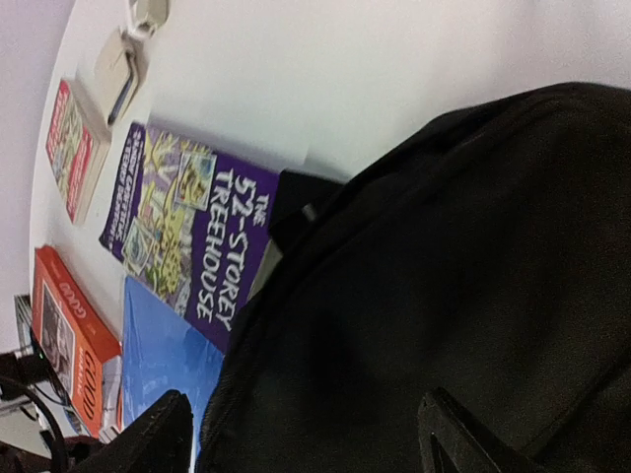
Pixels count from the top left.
**Cutting a taut straight cable from the camera to each object, which object, the purple-covered book located at (191, 207) or the orange book located at (82, 350), gets the shorter cable?
(A) the purple-covered book
(B) the orange book**
A

**Which way, left or right in the camera view, would the purple-covered book located at (191, 207) need to slide to close the horizontal gap with the orange book located at (82, 350)?
(A) left
(B) right**
A

**When the purple-covered book located at (191, 207) and the orange book located at (82, 350) are slid together sideways, which edge of the purple-covered book located at (191, 207) makes contact, right or left?
(A) right
(B) left**
B

**If you ran a tape measure from the lens to each object, which of the purple-covered book located at (191, 207) or the orange book located at (82, 350) would give the smaller reading?
(A) the orange book
(B) the purple-covered book**
B

**Sorting detections by x descending, would the bag located at (465, 270) come after or before an object sitting exactly at the image centre?
(A) before
(B) after**
A

